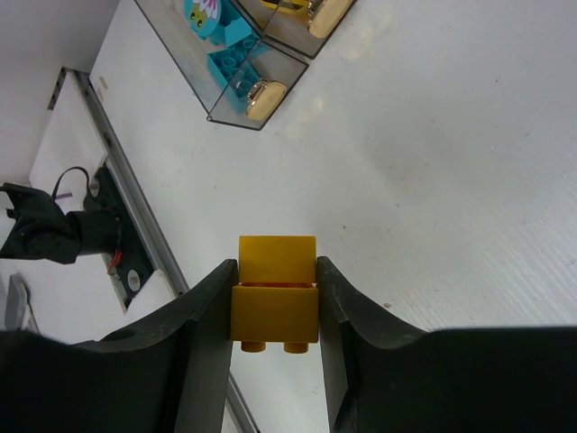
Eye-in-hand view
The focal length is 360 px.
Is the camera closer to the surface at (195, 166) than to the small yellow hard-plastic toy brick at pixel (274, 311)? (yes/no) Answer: No
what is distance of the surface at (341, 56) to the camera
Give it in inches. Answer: 11.4 in
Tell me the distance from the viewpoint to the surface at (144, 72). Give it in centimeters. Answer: 46.6 cm
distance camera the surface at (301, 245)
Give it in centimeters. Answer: 14.5 cm
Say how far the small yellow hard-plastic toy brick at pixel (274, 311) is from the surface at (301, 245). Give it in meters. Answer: 0.030 m
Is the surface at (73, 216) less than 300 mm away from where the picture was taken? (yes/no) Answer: No
